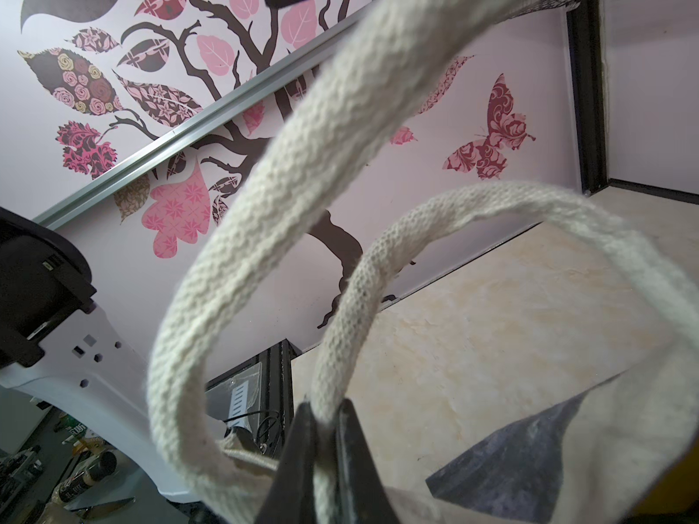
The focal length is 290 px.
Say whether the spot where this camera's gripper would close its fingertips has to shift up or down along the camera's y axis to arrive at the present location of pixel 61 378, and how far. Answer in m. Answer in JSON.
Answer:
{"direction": "down", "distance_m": 0.039}

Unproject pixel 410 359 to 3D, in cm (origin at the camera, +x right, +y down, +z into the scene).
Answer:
(9.4, 14.4, 48.6)

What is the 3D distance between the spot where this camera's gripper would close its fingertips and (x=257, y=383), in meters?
0.556

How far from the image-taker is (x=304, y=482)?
0.214 feet

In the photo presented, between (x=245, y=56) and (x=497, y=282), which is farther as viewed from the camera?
(x=497, y=282)

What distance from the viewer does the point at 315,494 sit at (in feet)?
0.259

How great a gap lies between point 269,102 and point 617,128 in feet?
2.082

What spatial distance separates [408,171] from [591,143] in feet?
1.187

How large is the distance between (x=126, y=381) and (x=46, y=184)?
41.2 cm

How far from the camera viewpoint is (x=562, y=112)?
0.592 meters

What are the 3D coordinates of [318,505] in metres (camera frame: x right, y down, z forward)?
(-0.008, 0.059, 0.079)

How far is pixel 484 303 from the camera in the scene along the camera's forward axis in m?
0.512

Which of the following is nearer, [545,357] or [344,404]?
[344,404]

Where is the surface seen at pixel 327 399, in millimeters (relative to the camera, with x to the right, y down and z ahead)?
(-7, 35, 83)

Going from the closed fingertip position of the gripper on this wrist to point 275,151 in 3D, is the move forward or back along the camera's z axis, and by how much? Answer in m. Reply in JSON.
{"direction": "back", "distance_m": 0.043}

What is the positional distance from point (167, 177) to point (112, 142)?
3.55 inches

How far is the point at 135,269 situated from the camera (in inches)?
20.62

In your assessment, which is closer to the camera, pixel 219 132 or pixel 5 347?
pixel 5 347

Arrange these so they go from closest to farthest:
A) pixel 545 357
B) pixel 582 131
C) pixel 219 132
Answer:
1. pixel 545 357
2. pixel 219 132
3. pixel 582 131

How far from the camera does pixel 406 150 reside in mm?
553

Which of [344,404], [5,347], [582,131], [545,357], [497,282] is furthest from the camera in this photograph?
[582,131]

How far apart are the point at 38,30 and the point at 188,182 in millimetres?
263

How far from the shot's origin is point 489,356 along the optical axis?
43.5 centimetres

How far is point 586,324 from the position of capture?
418 mm

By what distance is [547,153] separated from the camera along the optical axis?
0.621 m

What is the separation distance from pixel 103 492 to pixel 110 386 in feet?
1.664

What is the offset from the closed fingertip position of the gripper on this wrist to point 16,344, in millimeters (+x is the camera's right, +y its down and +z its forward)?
(-229, 9, 96)
